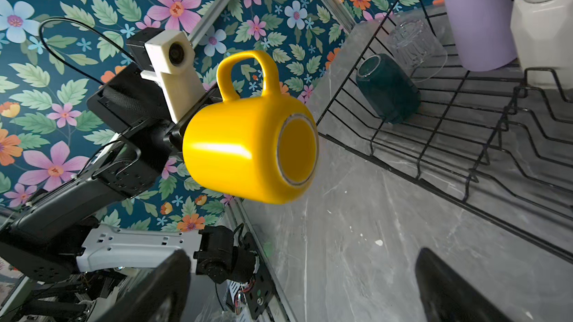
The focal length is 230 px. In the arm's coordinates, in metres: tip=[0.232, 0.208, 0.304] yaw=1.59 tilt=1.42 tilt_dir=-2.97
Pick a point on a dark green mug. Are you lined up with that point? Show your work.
Dark green mug: at (388, 93)
Where the gripper would land if it went straight down: below the image
Error right in the image ~ 0.041 m
Error up in the image ~ 0.304 m
Image right, in the arm's axes = (cos(yaw), sin(yaw)) = (cos(1.59), sin(1.59)) = (-0.019, 1.000)
Image up, in the arm's axes = (-sin(yaw), cos(yaw)) = (-1.000, -0.019)
Move = error right * image right + error up * image up = 0.041 * (-0.019, 1.000) + 0.304 * (-1.000, -0.019) = (-0.305, 0.035) m
Target = tip + move = (0.232, 0.208) + (-0.305, 0.035) = (-0.073, 0.243) m
Distance to move = sqrt((-0.305)**2 + 0.035**2) = 0.307 m
Lined up (within 0.02 m)? 0.307 >= 0.02, so no
